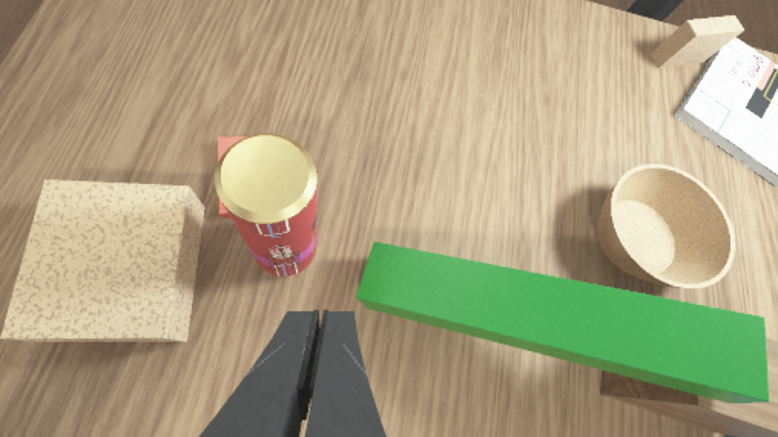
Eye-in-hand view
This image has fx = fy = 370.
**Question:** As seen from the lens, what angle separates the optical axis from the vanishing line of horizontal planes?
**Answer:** 66°

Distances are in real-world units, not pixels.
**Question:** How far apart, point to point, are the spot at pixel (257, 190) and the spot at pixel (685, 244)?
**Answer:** 40cm

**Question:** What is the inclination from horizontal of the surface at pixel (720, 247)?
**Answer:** 74°

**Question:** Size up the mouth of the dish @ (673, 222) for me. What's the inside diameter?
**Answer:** 11cm

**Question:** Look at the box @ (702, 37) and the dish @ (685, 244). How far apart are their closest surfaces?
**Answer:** 17cm

